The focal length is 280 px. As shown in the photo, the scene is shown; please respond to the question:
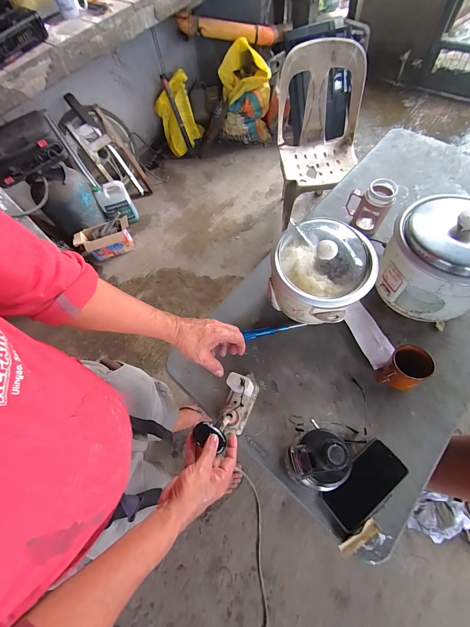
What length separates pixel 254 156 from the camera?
2.302 m

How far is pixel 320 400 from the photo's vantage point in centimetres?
65.1

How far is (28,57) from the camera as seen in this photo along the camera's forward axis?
108.4 centimetres

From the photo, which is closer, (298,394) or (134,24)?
(298,394)

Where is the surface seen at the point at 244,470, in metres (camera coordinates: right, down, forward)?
(0.042, 0.688, 1.218)

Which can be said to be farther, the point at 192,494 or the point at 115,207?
the point at 115,207

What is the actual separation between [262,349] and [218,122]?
2.293 metres

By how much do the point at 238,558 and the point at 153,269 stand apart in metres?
1.552

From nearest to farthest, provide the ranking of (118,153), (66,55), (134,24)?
(66,55), (134,24), (118,153)

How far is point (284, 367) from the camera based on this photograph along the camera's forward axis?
2.283 feet

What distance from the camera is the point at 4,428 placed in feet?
0.679

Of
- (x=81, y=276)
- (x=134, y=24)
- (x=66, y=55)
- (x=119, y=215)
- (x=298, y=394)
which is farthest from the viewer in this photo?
(x=119, y=215)

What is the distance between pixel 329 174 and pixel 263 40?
4.398 ft

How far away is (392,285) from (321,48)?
4.497 ft

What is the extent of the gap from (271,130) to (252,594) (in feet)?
9.827

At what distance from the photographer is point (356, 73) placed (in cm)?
143.4

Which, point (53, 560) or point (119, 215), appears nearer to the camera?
point (53, 560)

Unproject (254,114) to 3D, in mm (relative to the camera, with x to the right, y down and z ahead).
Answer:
(154, -1559, 2175)

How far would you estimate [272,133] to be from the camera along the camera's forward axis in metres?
2.435

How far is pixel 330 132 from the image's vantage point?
7.646 feet

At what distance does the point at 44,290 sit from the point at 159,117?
100.99 inches

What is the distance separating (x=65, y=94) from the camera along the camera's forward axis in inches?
72.00

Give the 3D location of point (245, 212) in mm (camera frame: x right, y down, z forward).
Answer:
(76, -740, 2034)
